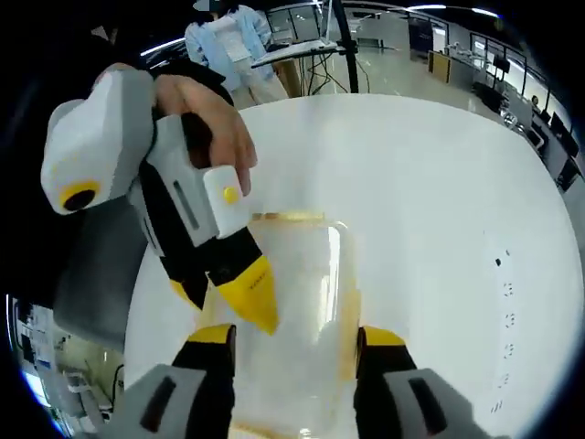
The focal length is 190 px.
Question: I'm checking: pixel column 256, row 343 further than 16 in from the camera?
Answer: No.

Question: depth of pixel column 324, row 118
Report lengths in inches.
Answer: 14.6 in.

Question: What's the z-distance of pixel column 274, row 366 from the camera (inches)?
Answer: 6.6 in.

Question: Can you tell how far pixel column 411, row 258 is from the camera (inches)?
Answer: 7.5 in.

Question: Pixel column 323, row 133 is further than pixel column 183, row 151 by how much (inches)?
Answer: 10.5 in.

Question: What's the as-the-crow-flies distance from pixel column 274, row 366 to pixel column 324, row 118 (inches)?
Answer: 18.0 in.

Question: Please tell me the depth of pixel column 414, row 176 as seen from the camera. Report lengths in inches.
Answer: 9.6 in.

Question: Please estimate how far pixel column 183, row 151 lies from pixel column 414, row 176. Report lengths in inches.
Answer: 11.7 in.

